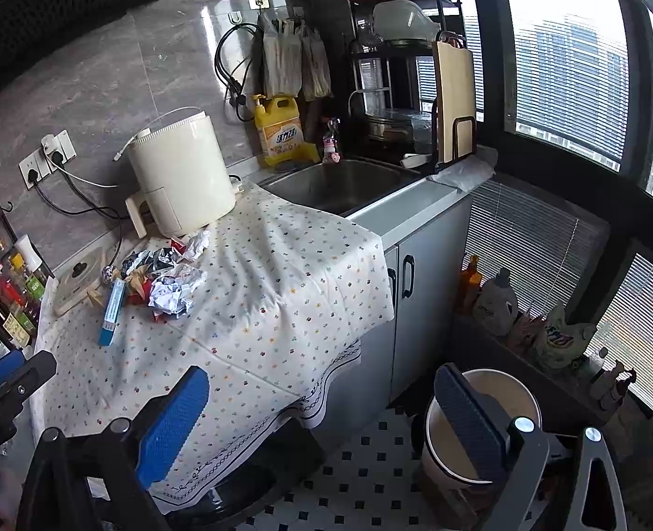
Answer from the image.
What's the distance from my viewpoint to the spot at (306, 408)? 19.4 in
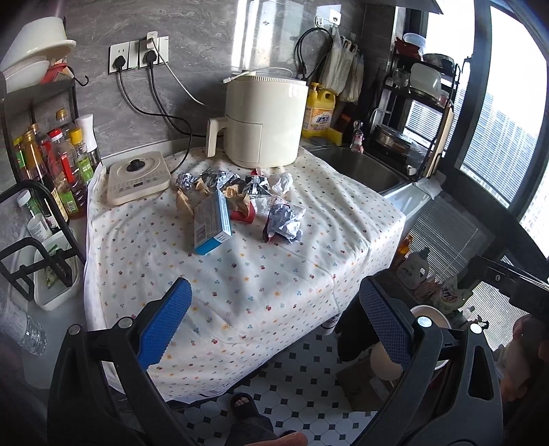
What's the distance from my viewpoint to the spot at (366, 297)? 3.9 in
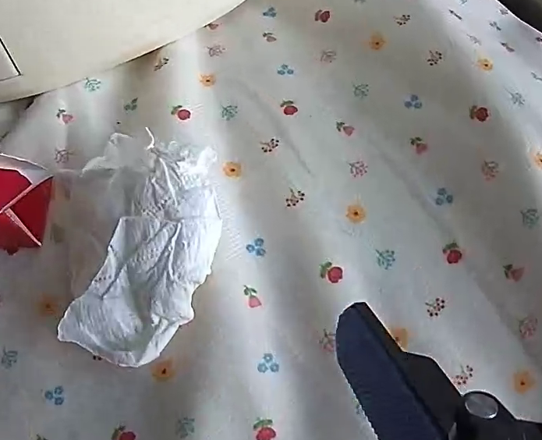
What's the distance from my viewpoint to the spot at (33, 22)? 6.3 in
